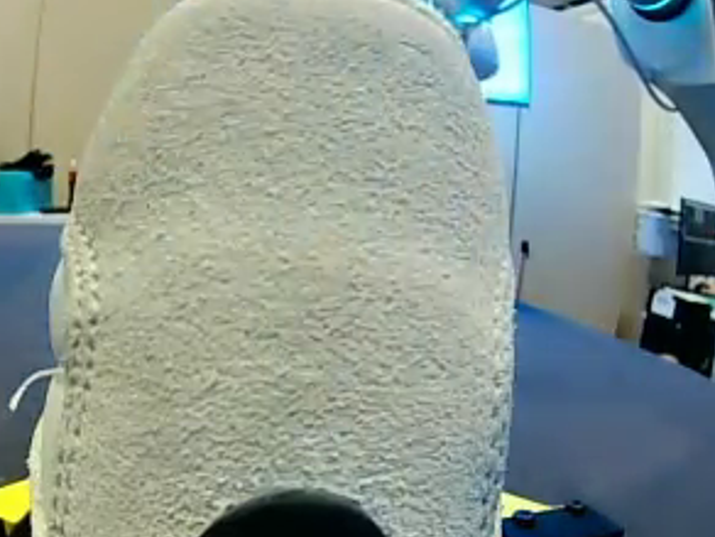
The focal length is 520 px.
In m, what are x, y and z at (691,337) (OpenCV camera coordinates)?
(1.588, 0.295, 2.044)

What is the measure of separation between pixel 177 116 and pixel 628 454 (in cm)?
23.7

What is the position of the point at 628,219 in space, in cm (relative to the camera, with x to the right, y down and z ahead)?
(157.4, -28.1, 268.6)

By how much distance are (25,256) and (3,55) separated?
2216 mm

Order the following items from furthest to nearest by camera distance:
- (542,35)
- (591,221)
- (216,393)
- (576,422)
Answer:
(591,221)
(542,35)
(576,422)
(216,393)

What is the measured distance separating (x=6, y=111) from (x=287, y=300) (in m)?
2.695

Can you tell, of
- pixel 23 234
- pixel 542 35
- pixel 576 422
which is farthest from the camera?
pixel 542 35

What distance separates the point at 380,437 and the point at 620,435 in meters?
0.229

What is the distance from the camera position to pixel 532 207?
253.7 cm

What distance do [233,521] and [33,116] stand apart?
2630 mm

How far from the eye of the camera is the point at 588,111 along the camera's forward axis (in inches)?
99.59

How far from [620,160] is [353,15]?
3.020m

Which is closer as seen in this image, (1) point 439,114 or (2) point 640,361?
(1) point 439,114

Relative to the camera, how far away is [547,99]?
2.468 metres

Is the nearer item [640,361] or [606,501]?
[606,501]

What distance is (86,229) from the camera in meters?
0.056

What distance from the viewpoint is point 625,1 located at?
0.573 meters

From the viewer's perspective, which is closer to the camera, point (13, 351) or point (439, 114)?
point (439, 114)

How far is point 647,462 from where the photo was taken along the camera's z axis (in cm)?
20.1

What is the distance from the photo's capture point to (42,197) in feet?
5.602

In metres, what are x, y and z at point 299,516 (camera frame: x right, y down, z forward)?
(-0.005, 0.025, 0.048)

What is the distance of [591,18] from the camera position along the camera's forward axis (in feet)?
8.126

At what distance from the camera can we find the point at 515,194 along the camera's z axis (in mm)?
2508
